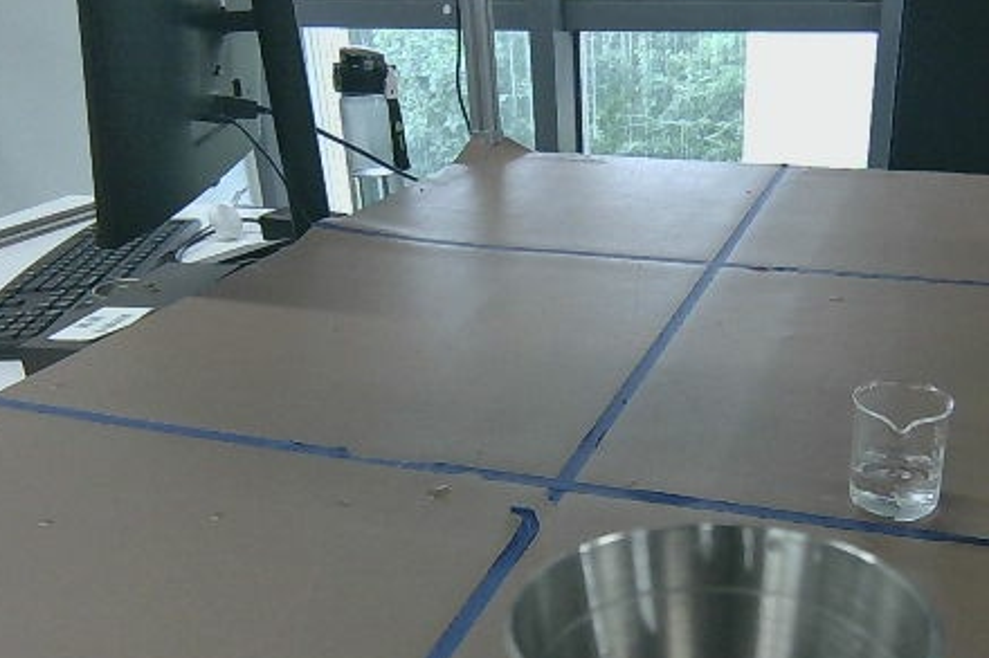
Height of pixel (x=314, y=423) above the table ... 0.0 centimetres
